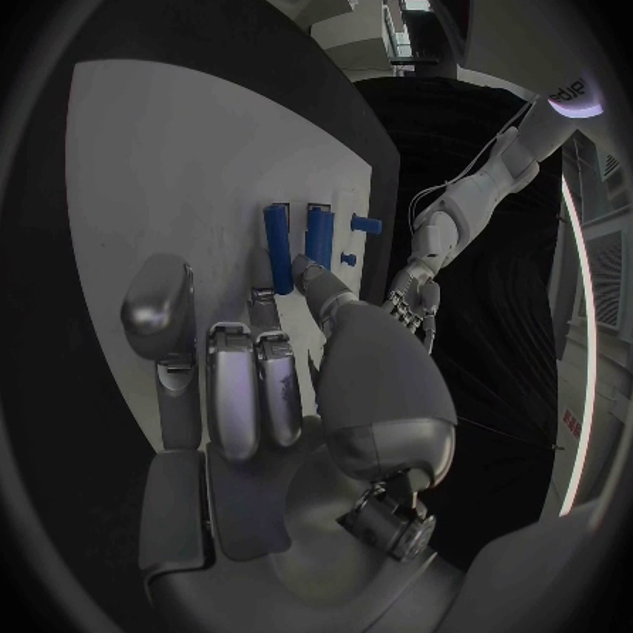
(1) Report the depth value at pixel x=470, y=375. I need it in inches. Leave out the unit.
Solution: 30.1
(2) Please report the distance between the lens and pixel x=335, y=257. I need it in inches. Leave out the unit.
Solution: 9.2
(3) Between pixel x=220, y=155 and pixel x=287, y=125, how much farther out is the latter? I need it in inches. Leave out the unit.
Solution: 1.4
